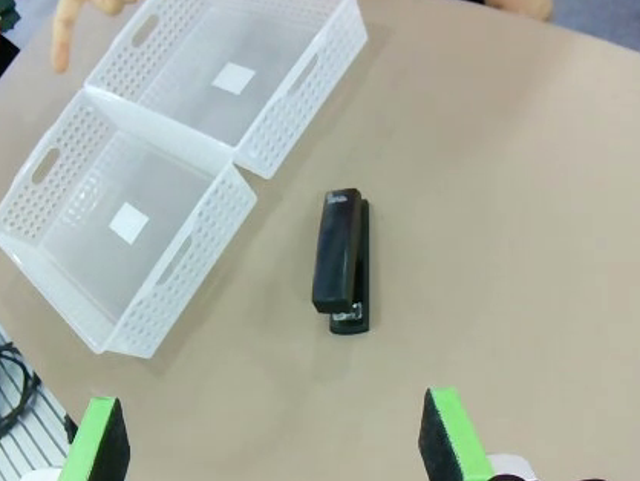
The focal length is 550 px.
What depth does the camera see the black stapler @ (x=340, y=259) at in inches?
16.7

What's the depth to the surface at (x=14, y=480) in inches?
27.1

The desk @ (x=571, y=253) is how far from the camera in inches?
16.1

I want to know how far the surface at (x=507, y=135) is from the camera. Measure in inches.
18.5

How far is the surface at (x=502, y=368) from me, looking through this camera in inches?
15.6

